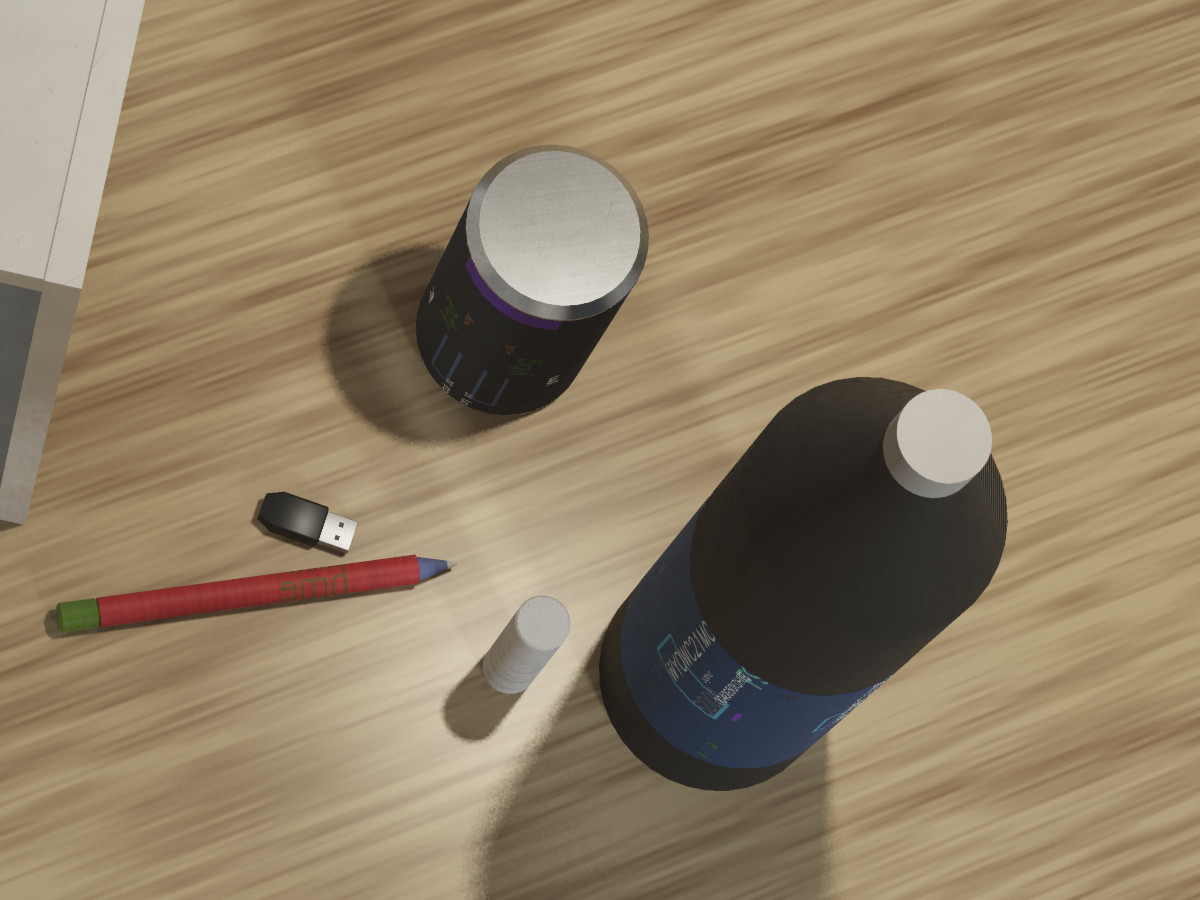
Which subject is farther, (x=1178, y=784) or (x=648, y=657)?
(x=1178, y=784)

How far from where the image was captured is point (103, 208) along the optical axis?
151.7 centimetres

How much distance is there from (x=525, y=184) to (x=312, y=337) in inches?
5.40

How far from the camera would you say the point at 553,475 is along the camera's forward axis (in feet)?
4.994

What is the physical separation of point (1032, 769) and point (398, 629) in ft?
0.812

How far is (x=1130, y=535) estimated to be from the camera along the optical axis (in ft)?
5.126

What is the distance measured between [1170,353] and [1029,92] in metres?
0.120

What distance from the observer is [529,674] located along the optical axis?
1466mm

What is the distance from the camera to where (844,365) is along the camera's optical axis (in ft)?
5.115

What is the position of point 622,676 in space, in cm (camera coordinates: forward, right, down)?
(146.7, 0.8, 8.3)

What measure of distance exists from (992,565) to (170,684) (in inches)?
13.30

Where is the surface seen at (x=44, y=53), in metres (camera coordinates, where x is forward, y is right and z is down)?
(1.246, -0.172, -0.123)

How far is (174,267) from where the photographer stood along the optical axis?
59.67 inches

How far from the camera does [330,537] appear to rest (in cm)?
149.1

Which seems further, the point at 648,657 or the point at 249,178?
the point at 249,178

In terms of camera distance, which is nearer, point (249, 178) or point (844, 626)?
point (844, 626)

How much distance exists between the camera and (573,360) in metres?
1.472
